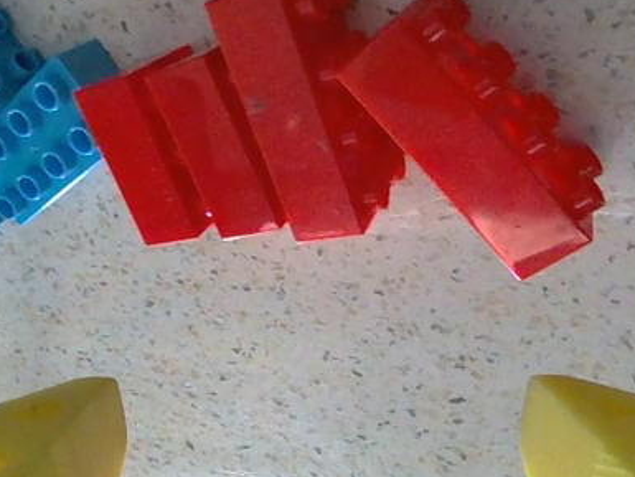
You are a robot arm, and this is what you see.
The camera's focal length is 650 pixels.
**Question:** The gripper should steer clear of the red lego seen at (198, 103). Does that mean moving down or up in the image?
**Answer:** Down.

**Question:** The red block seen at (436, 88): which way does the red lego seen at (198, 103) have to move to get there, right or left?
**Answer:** Right.

